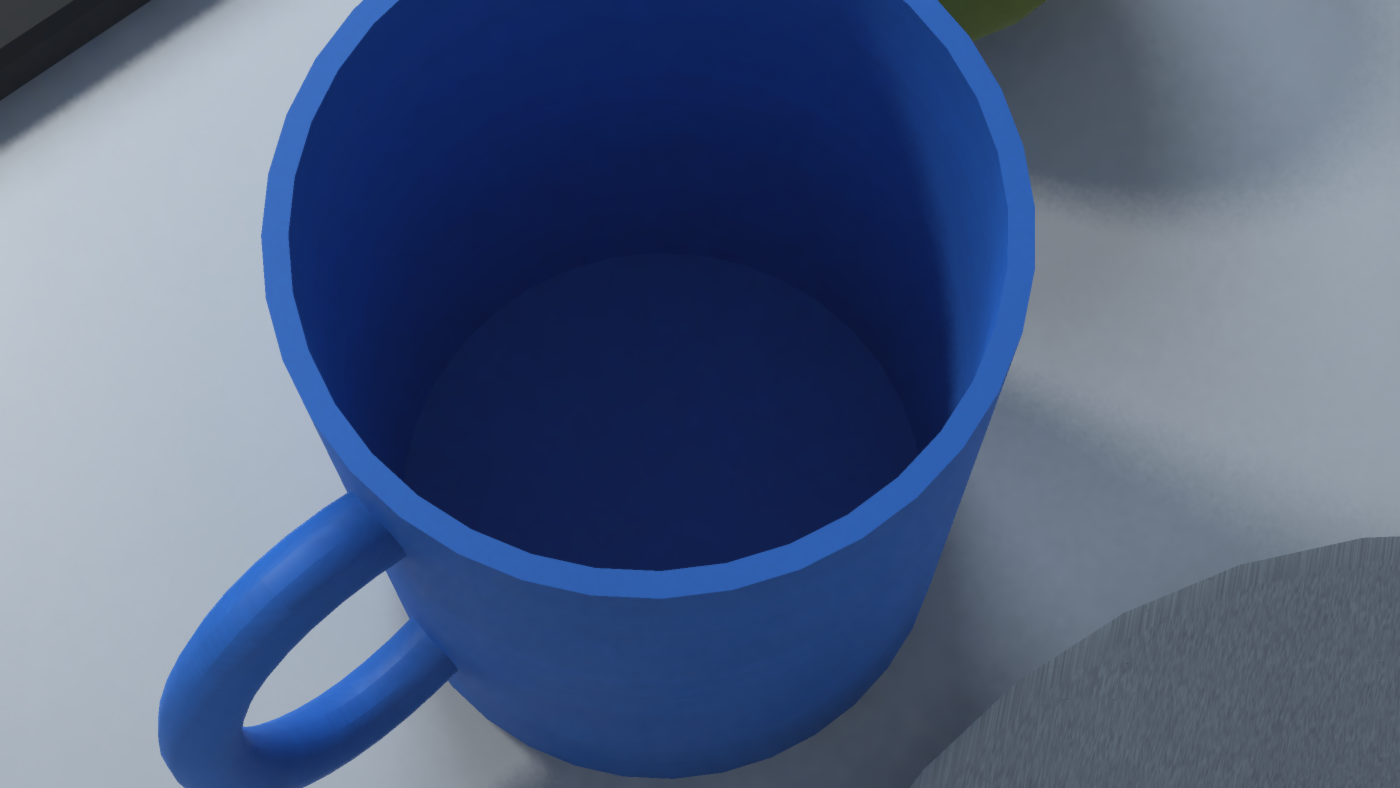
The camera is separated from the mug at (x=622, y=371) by three hundred seventy-seven millimetres.
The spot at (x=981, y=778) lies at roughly three hundred forty-five millimetres from the camera.
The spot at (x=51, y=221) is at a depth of three hundred eighty-nine millimetres.
